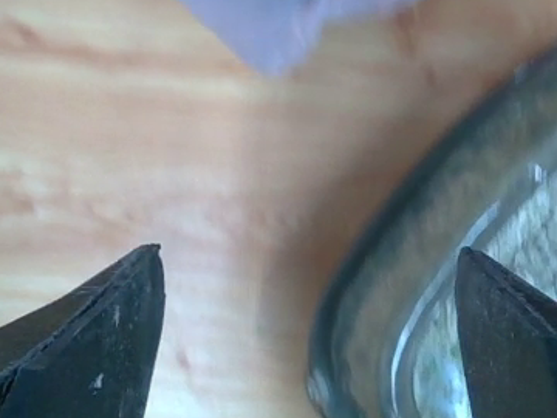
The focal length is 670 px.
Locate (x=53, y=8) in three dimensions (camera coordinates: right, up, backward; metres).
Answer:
(-0.123, 0.110, -0.370)

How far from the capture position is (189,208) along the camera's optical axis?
369mm

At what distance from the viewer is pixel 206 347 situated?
36.7cm

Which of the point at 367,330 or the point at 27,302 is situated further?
the point at 27,302

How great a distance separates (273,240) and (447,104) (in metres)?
0.125

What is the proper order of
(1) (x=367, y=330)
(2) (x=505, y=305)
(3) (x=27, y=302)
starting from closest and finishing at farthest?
(2) (x=505, y=305), (1) (x=367, y=330), (3) (x=27, y=302)

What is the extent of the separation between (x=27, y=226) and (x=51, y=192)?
0.022m

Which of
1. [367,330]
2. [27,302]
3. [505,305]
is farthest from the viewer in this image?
[27,302]

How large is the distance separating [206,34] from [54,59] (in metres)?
0.083

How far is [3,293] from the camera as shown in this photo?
1.200ft

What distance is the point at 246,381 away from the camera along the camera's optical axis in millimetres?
367

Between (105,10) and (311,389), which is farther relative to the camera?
(105,10)

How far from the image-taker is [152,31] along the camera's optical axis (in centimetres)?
37.0

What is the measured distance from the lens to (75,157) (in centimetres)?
36.8

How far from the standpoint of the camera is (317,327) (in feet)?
0.997

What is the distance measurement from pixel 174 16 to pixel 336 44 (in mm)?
91

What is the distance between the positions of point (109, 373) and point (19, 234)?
0.917ft

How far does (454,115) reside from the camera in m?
0.373

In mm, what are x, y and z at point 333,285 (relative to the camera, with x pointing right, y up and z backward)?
(25, -35, -305)

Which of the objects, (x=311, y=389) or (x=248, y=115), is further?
(x=248, y=115)

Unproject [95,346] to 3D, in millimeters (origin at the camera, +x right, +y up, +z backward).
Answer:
(-27, -20, -103)

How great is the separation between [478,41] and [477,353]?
0.286 meters

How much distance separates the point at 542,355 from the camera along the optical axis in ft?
0.306
